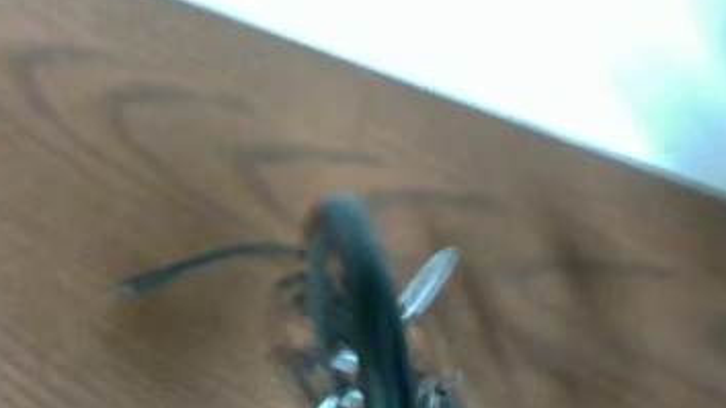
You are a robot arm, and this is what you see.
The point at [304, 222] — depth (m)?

0.455

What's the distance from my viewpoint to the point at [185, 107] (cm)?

49.5

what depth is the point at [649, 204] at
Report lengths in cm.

44.1

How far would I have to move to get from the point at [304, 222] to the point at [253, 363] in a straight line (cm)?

9.9

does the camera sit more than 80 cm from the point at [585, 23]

no

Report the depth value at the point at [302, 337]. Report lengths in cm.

42.8

